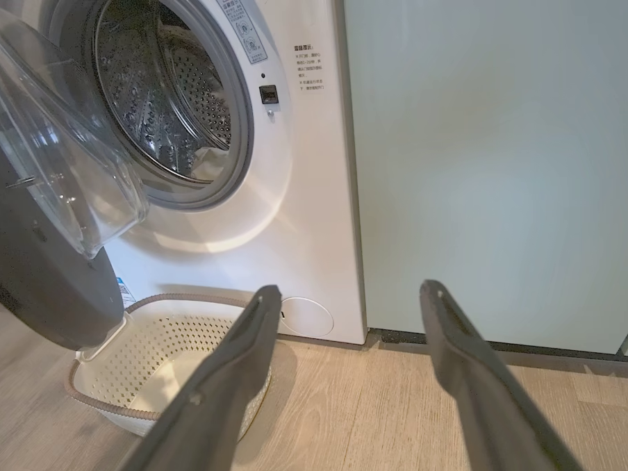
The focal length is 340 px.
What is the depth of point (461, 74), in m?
0.349
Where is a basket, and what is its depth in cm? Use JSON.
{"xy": [172, 340], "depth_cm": 68.5}
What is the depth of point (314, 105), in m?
0.399
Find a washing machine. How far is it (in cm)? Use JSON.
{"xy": [318, 209], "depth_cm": 48.7}
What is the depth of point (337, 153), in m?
0.428
